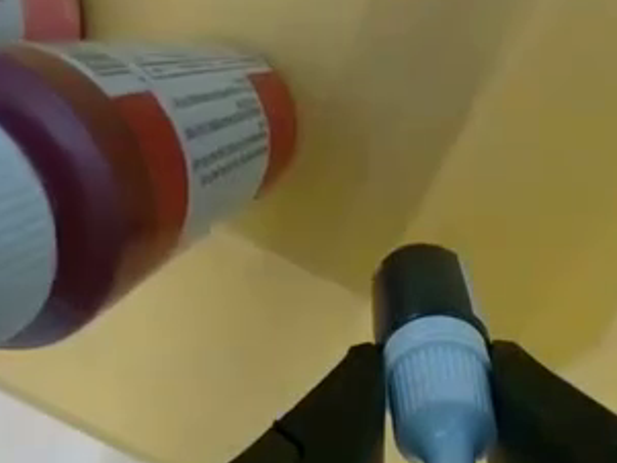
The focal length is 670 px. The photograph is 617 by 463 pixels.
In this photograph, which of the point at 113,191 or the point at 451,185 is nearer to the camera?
the point at 113,191

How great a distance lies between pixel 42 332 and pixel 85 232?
0.014 meters

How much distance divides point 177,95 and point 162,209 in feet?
0.066

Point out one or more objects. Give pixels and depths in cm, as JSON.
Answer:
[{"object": "tiny dark food coloring bottle", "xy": [429, 330], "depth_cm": 9.8}, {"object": "whitish cap", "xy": [435, 398], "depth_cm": 8.9}]

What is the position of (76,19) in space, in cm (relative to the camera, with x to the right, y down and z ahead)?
(-4.7, -4.3, 14.4)

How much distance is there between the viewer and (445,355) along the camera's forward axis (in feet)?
0.308

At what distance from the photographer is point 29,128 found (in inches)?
3.01

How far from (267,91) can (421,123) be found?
32 millimetres

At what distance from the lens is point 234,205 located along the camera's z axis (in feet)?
0.389

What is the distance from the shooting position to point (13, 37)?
0.126 metres

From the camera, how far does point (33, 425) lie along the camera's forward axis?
184 mm

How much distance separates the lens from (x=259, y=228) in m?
0.152

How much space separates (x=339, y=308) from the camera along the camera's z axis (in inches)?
6.02

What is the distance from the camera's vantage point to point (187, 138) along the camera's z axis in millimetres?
98

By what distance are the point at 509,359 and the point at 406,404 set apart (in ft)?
0.057

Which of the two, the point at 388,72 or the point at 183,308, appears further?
the point at 183,308

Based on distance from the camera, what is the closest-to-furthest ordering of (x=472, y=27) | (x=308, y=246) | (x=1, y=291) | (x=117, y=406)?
(x=1, y=291), (x=472, y=27), (x=308, y=246), (x=117, y=406)

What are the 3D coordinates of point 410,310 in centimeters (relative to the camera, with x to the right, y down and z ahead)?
(1.6, 1.3, 10.4)
